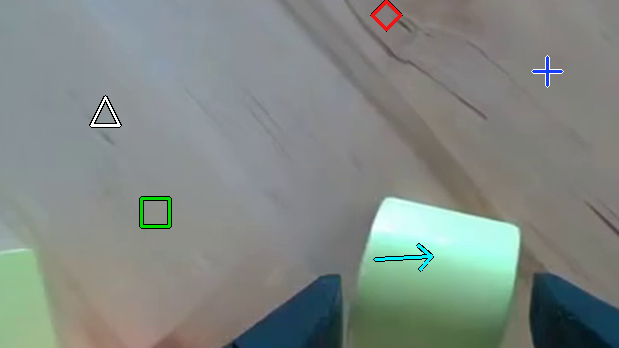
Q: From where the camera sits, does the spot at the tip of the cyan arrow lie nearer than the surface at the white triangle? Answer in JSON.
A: {"estimate": true}
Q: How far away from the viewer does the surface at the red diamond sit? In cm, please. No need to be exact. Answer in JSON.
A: {"estimate_cm": 12}
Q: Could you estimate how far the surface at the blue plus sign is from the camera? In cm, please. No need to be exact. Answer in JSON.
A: {"estimate_cm": 12}
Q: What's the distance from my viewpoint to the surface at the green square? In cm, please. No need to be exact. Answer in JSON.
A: {"estimate_cm": 14}
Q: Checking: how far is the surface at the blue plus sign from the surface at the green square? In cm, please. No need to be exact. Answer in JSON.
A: {"estimate_cm": 10}
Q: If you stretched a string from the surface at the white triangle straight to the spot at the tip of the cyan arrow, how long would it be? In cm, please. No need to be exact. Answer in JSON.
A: {"estimate_cm": 9}
